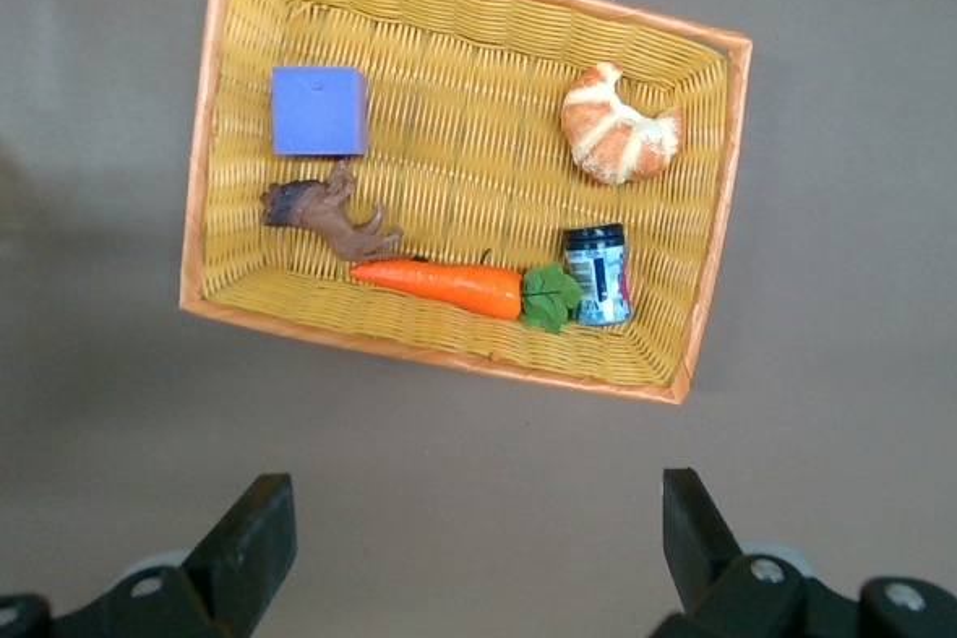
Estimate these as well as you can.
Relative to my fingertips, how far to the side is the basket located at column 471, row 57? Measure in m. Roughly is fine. 0.03 m to the left
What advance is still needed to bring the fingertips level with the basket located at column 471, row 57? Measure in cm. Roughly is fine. approximately 38 cm
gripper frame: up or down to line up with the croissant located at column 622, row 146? up
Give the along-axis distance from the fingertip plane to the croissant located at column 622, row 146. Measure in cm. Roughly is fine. approximately 33 cm
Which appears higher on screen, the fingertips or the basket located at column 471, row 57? the basket located at column 471, row 57
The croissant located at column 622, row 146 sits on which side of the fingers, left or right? right
